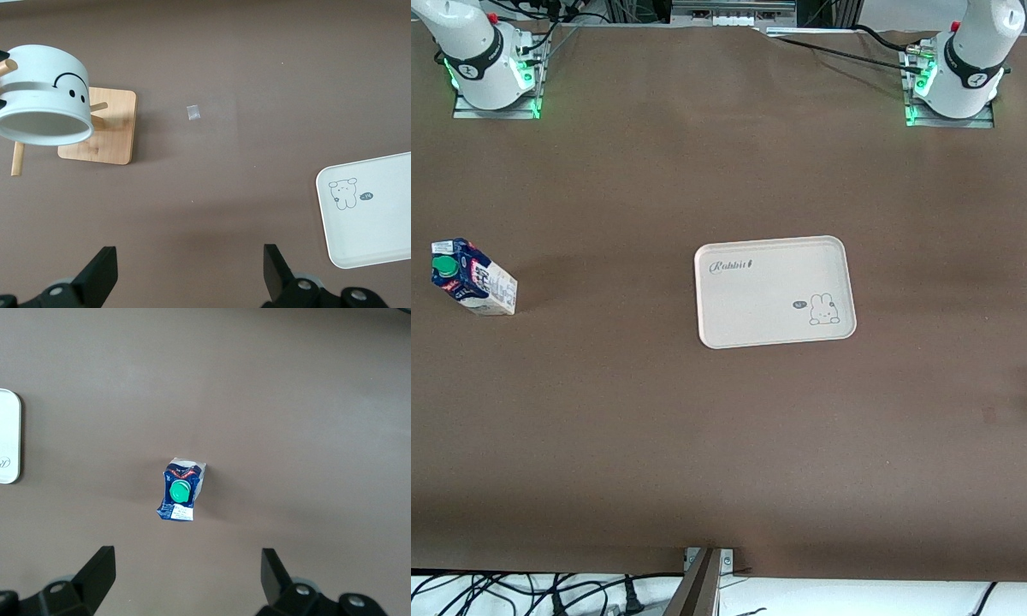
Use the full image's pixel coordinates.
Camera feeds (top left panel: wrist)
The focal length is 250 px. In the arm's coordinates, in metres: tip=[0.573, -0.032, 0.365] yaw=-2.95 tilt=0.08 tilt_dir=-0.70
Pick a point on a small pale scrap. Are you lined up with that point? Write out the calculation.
Small pale scrap: pixel (193, 112)
Where the gripper would land: (212, 180)
Offset right in the image ≈ -0.036 m
Offset up in the image ≈ 0.149 m
Image right, in the arm's axes = (cos(yaw), sin(yaw)) = (cos(-2.95), sin(-2.95)) = (-0.982, -0.190)
Image up, in the arm's axes = (-sin(yaw), cos(yaw)) = (0.190, -0.982)
Move = offset right × image right + offset up × image up = -0.036 × (-0.982, -0.190) + 0.149 × (0.190, -0.982) = (0.064, -0.139) m
New position = tip + move = (0.573, -0.032) + (0.064, -0.139) = (0.637, -0.171) m
Length of the move = √(0.064² + (-0.139)²) = 0.153 m
Lined up (within 0.02 m)? 0.153 ≥ 0.02, so no
